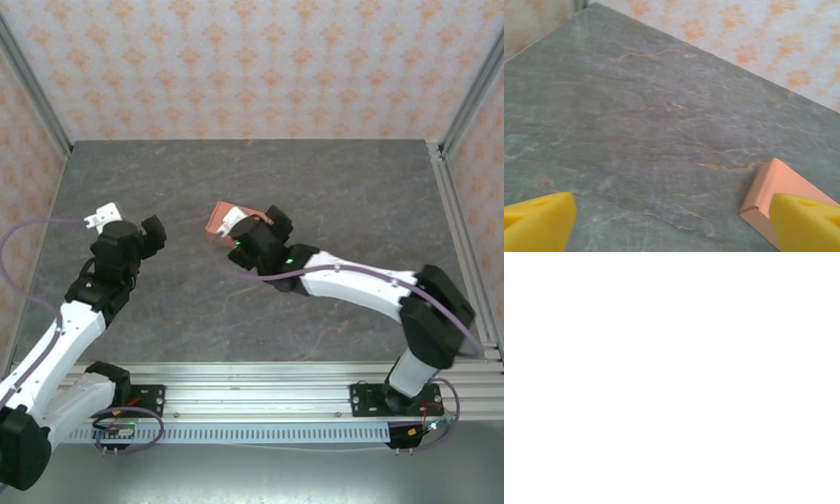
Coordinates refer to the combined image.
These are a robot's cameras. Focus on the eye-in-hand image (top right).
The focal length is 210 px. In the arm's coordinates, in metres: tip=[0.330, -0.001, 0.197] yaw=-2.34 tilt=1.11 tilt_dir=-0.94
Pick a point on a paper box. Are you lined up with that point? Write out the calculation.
Paper box: at (764, 191)
Going straight down, the gripper lands at: (624, 247)
Offset right in the picture ≈ 0.180 m
Offset up in the picture ≈ 0.069 m
Picture right, in the arm's axes = (cos(yaw), sin(yaw)) = (cos(-2.34), sin(-2.34)) = (-0.696, -0.718)
Picture up, in the arm's axes = (-sin(yaw), cos(yaw)) = (0.718, -0.696)
Move = offset right × picture right + offset up × picture up = 0.180 × (-0.696, -0.718) + 0.069 × (0.718, -0.696) = (-0.076, -0.177) m
Goal = tip + move = (0.330, -0.001) + (-0.076, -0.177) = (0.254, -0.178) m
Length of the move = √((-0.076)² + (-0.177)²) = 0.193 m
Lined up (within 0.02 m)? 0.193 ≥ 0.02, so no
